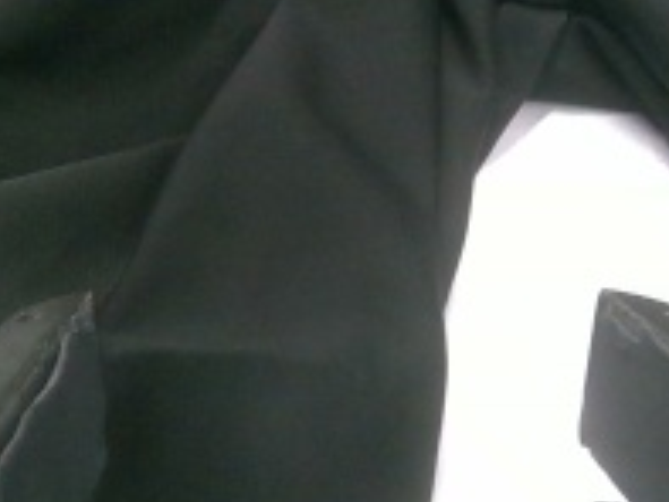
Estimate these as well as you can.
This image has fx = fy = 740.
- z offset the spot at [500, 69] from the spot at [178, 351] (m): 0.073
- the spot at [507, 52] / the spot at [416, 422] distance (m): 0.103
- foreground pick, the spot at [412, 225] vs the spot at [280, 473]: spot at [280, 473]
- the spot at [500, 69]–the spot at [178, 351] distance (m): 0.116
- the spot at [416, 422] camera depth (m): 0.139
